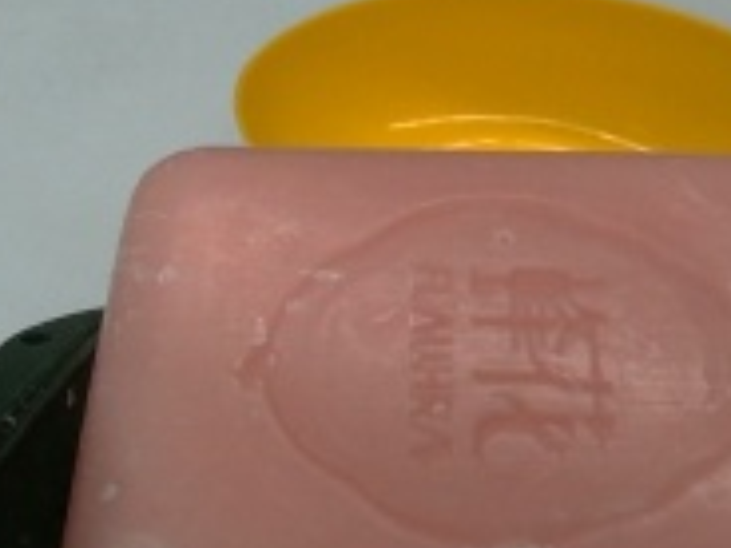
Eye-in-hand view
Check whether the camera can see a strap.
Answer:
No.
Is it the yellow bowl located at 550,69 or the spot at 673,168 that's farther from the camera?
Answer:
yellow bowl located at 550,69
